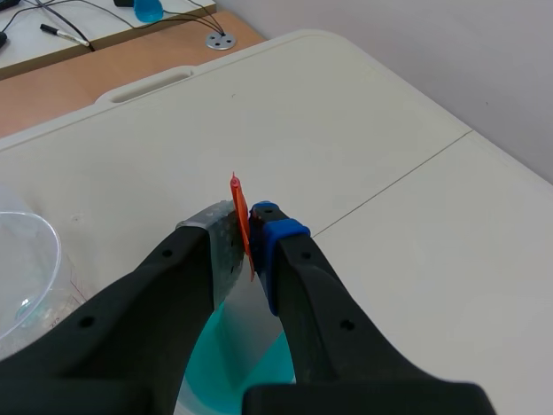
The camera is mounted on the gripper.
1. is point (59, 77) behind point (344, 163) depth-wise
Yes.
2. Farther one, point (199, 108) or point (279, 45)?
point (279, 45)
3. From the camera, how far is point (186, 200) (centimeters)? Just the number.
32.1
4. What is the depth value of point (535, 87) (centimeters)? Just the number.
43.8
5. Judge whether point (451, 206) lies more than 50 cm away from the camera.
No.
